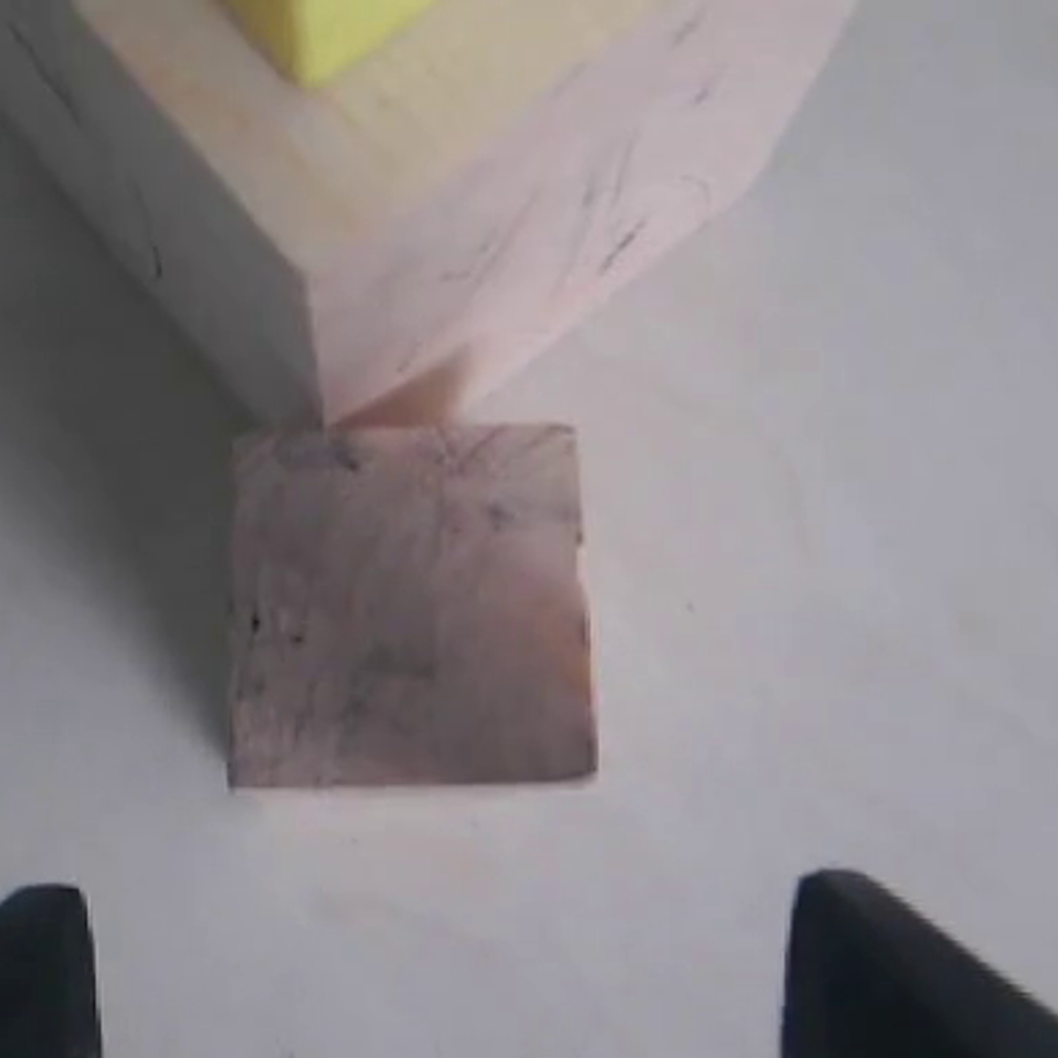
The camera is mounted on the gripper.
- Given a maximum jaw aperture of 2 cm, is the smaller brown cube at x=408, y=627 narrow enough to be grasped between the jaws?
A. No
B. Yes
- A
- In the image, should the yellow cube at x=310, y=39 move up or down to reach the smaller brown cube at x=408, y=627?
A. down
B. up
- A
